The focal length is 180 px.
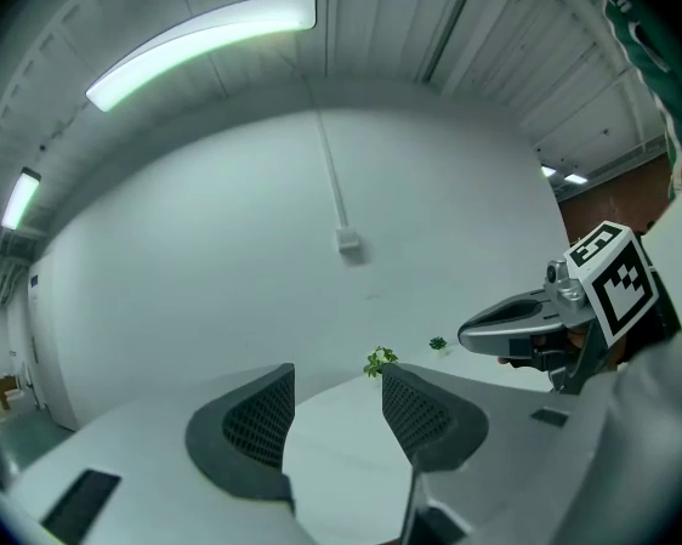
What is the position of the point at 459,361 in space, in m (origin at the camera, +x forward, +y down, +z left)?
(0.610, 0.349, -0.469)

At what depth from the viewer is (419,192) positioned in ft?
2.840

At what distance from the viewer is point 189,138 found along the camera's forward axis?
80.5 cm

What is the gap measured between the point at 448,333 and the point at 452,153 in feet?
3.477

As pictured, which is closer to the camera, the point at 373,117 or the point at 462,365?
the point at 462,365

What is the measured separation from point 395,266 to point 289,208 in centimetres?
55.1

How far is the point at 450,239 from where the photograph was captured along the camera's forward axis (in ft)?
2.790

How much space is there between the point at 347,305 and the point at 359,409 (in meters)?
0.404

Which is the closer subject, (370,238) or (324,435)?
(324,435)

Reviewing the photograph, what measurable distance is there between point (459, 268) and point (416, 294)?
0.279 metres

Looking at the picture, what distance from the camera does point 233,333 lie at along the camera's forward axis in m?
0.712

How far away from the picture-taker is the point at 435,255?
0.831 meters

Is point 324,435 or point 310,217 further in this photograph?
point 310,217

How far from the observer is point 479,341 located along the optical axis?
149 mm

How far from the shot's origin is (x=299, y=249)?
78.0cm

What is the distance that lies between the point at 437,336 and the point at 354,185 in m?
0.828

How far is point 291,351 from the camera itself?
2.379 feet

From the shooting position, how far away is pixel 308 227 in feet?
2.609

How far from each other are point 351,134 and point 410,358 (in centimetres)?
119.6

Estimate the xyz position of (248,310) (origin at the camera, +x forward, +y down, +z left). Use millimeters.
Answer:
(730, 163, 402)

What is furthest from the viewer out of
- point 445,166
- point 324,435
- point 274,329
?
point 445,166

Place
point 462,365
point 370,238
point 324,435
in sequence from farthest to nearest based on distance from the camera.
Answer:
point 370,238 > point 462,365 > point 324,435

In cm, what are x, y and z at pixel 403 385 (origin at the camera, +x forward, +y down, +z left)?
(7.2, 5.0, -2.8)
